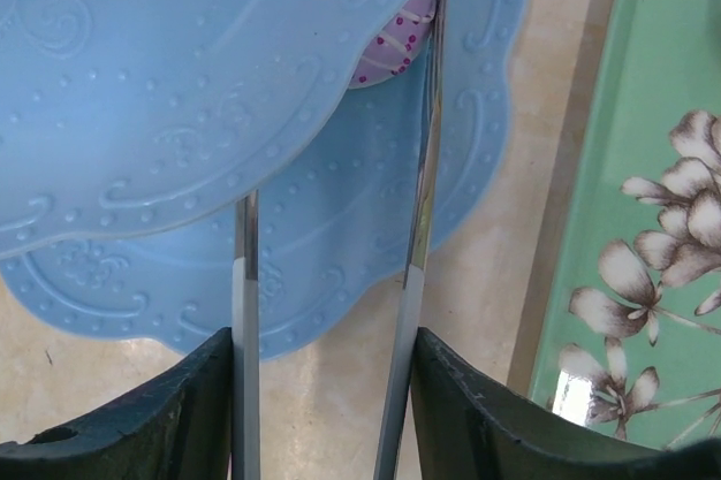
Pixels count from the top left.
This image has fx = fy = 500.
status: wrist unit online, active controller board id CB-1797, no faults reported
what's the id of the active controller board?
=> the active controller board id is CB-1797.
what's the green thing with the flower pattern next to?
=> it's next to the blue scalloped plates, off to their right.
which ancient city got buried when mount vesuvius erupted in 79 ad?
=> pompeii was buried by that eruption, along with nearby herculaneum.
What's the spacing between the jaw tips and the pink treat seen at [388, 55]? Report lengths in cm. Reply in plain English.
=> roughly 9.9 cm
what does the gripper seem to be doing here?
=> it seems to be reaching in around the blue plates, maybe to pick up or place the pink dotted item.
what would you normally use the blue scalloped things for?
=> serving or holding food
